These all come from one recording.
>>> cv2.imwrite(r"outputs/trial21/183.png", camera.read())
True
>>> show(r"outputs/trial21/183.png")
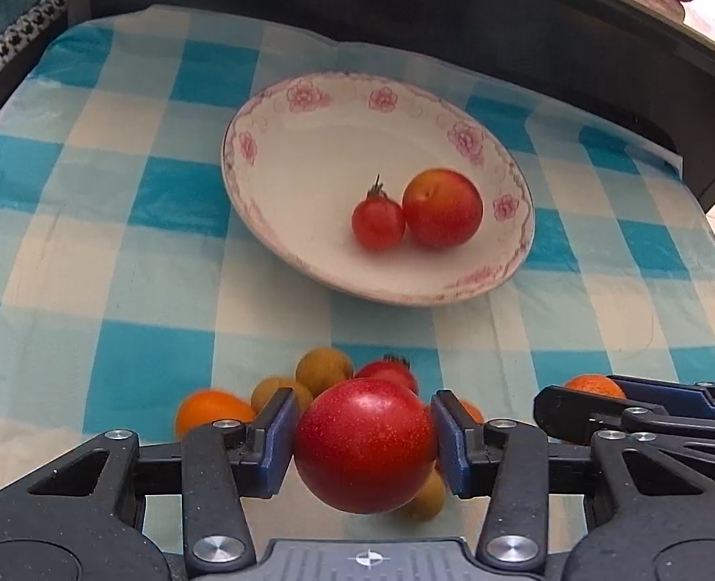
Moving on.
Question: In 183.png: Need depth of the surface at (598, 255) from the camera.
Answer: The camera is 32.4 cm from the surface at (598, 255).

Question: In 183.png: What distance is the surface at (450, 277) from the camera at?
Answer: 26.7 cm from the camera.

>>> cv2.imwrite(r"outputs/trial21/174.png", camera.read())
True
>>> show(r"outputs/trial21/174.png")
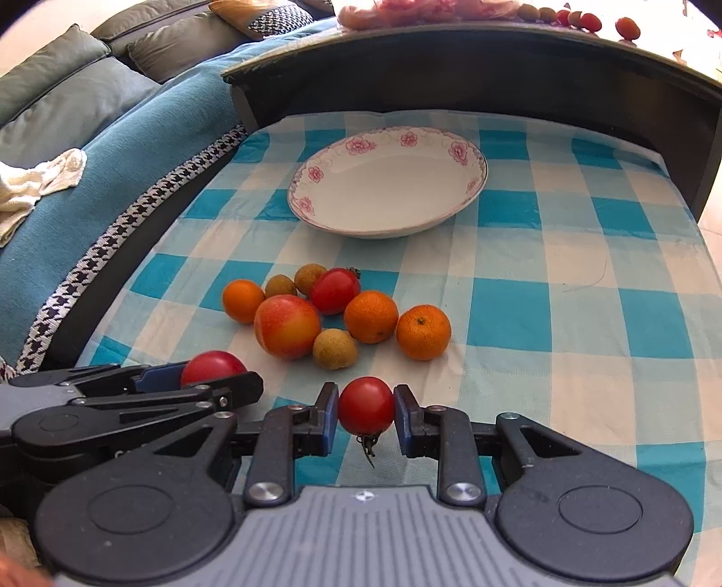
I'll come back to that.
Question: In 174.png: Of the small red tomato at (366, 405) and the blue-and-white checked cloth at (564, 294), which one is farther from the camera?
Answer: That would be the blue-and-white checked cloth.

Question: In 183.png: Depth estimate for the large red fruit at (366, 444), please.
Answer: The camera is 12.5 cm from the large red fruit at (366, 444).

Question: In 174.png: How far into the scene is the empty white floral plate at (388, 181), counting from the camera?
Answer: The empty white floral plate at (388, 181) sits about 31.7 cm away.

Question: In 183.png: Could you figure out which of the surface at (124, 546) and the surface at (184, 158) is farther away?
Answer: The surface at (184, 158), by depth.

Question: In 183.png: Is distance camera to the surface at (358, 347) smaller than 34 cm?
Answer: Yes

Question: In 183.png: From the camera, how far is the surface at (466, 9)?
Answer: Close to 31.3 cm.

